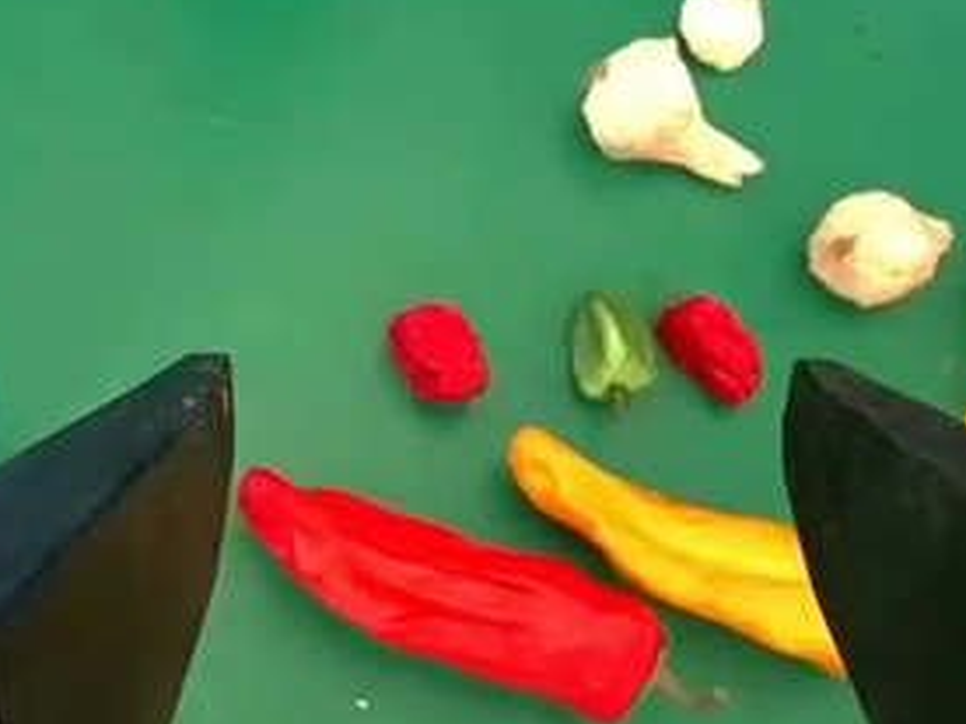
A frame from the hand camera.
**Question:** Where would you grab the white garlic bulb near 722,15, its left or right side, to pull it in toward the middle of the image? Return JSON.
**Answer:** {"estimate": "left"}

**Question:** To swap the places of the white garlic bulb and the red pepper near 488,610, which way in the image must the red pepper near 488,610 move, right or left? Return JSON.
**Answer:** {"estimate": "right"}

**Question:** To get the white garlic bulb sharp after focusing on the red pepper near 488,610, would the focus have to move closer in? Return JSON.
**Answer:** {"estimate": "no"}

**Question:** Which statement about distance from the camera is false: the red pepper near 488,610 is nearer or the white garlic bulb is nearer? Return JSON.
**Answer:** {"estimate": "the white garlic bulb is nearer"}

